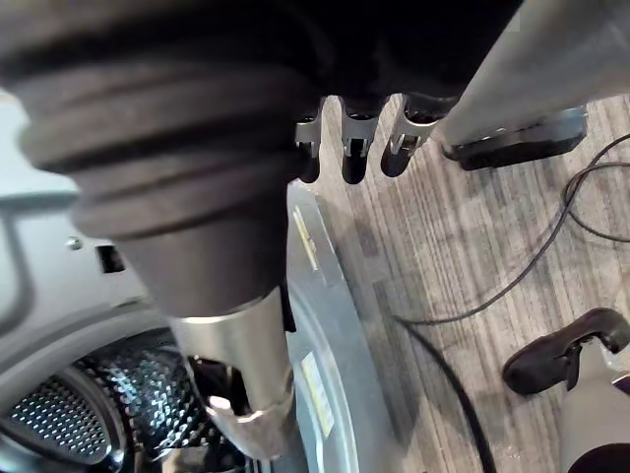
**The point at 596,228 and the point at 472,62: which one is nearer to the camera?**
the point at 472,62

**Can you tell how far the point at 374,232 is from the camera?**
55.8 cm

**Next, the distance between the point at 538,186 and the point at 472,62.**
51.9 cm

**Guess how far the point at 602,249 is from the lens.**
45.0 cm

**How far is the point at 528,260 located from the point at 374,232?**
24.9 cm

